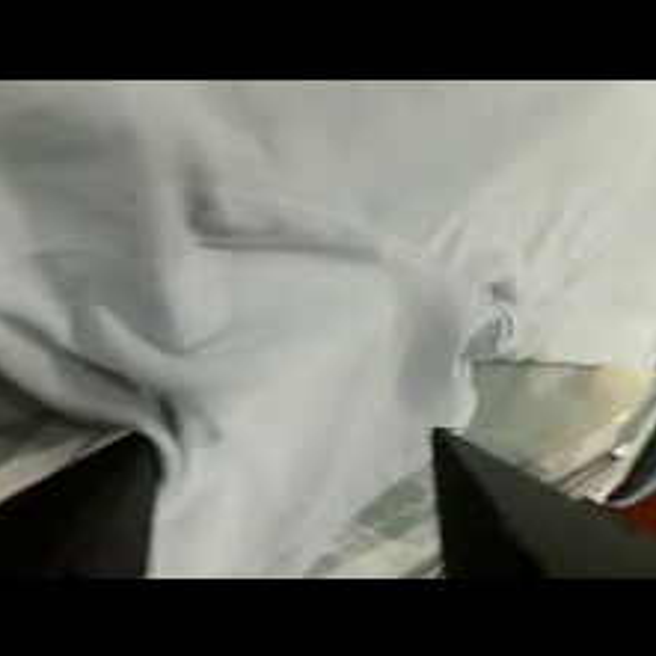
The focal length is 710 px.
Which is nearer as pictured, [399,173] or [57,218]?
[57,218]

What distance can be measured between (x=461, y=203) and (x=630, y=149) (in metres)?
0.121

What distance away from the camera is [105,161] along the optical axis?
0.435ft

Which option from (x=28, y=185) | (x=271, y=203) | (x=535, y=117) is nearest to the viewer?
(x=28, y=185)

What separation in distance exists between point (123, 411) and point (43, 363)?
0.081 ft

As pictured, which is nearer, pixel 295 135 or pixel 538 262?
pixel 295 135

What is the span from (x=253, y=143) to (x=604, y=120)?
0.175 meters

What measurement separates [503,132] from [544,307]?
125 mm

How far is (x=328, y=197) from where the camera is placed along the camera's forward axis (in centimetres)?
18.6

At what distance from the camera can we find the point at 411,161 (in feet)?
0.668

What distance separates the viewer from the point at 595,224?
0.327 m

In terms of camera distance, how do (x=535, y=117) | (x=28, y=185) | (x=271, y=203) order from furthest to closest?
(x=535, y=117) > (x=271, y=203) > (x=28, y=185)

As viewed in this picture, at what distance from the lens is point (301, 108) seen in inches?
6.42

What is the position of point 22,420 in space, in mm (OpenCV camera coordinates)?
(-64, 19, 146)

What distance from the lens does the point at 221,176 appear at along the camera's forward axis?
0.156 m

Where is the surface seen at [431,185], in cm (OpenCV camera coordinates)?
(3.1, -4.3, 21.8)

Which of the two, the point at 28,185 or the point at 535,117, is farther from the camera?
the point at 535,117

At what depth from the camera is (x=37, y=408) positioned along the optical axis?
5.81 inches

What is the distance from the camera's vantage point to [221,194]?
0.158 meters

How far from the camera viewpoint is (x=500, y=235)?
0.266 metres

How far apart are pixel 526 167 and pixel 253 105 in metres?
0.133

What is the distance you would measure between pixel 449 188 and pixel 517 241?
66 millimetres

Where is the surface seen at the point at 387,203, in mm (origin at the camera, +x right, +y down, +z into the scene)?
(17, -36, 206)
